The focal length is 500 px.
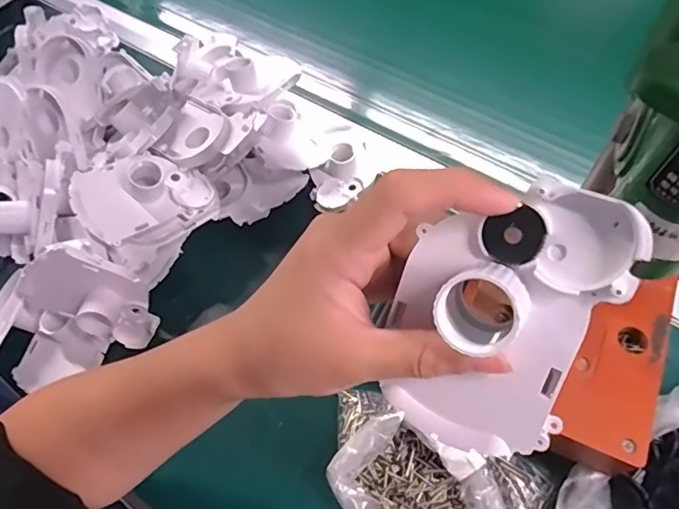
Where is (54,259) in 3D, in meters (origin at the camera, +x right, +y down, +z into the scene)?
(-0.203, 0.003, 0.357)

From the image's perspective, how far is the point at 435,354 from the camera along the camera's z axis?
0.174 metres

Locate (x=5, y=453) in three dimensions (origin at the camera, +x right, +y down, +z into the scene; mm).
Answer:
(-181, 108, 272)

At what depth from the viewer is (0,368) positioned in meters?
0.414

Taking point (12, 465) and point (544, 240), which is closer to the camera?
point (544, 240)

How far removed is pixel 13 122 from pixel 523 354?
47.9 cm

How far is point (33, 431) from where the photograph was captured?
0.280 m

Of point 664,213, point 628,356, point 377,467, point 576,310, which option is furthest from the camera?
point 377,467

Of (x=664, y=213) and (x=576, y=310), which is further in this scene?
(x=664, y=213)

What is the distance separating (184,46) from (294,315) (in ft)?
1.281

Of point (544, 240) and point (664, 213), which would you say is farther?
point (664, 213)

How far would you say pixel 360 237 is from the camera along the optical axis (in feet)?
0.563

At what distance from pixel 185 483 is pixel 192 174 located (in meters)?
0.241

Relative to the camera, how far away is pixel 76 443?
26.7 cm

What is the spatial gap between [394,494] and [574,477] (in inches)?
4.67

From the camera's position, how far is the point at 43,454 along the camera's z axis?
27.3cm

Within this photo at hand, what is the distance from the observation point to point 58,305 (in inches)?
15.26

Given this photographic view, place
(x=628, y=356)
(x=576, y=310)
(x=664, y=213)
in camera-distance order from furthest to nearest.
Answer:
(x=628, y=356) → (x=664, y=213) → (x=576, y=310)

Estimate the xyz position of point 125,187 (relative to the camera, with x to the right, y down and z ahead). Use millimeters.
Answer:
(-169, -53, 396)

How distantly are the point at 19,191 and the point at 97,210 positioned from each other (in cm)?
13.1

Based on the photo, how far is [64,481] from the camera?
27.3 cm

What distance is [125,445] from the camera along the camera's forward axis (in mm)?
255

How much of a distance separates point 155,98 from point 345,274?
0.413 m
